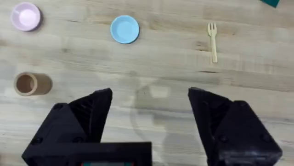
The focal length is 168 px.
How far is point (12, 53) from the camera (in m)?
0.462
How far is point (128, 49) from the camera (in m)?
0.474
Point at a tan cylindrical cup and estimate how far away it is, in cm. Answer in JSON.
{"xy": [32, 84], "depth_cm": 44.2}
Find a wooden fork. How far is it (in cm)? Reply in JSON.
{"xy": [212, 42], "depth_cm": 47.8}
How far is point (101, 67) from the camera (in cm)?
46.9
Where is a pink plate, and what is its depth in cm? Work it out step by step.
Location: (26, 17)
Endpoints: (10, 16), (42, 16)
Size in the image = 42 − 10 = 32 px
Real size ≈ 8.3 cm
Depth = focal length × real size / size in the image = 168 × 8.3 / 32 = 43.6 cm
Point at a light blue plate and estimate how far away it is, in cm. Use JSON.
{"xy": [124, 29], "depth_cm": 47.0}
